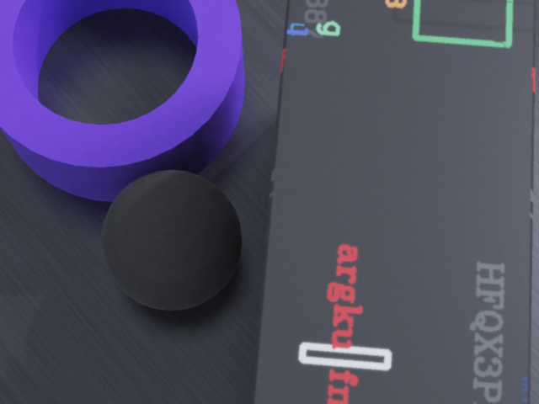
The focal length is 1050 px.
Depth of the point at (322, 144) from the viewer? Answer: 255 mm
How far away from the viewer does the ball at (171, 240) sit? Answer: 398 mm
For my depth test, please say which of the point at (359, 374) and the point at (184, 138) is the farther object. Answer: The point at (184, 138)
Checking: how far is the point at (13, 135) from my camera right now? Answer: 418 mm
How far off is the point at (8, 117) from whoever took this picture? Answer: 420 mm
